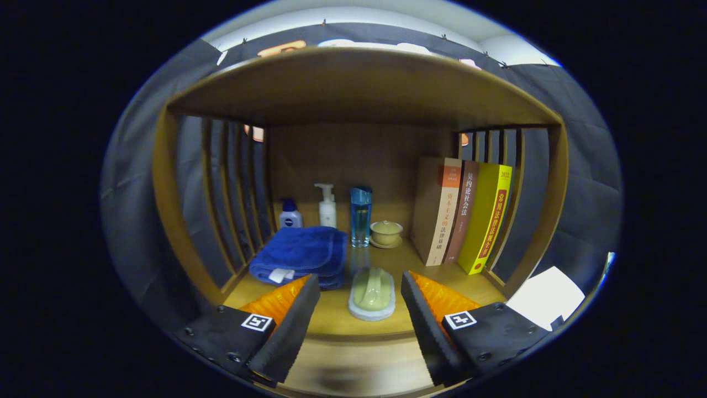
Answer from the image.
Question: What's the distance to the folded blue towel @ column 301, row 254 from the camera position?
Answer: 32.2cm.

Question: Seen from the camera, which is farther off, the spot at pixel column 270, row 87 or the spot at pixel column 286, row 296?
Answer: The spot at pixel column 270, row 87.

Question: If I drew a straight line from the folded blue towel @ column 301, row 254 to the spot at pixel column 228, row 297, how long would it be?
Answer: 19.4cm.

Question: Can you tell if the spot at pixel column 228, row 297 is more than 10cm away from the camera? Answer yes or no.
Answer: Yes.

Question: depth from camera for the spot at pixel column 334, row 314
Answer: 24.9cm.

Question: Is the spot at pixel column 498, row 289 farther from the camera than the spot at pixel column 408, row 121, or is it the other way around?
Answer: The spot at pixel column 408, row 121.

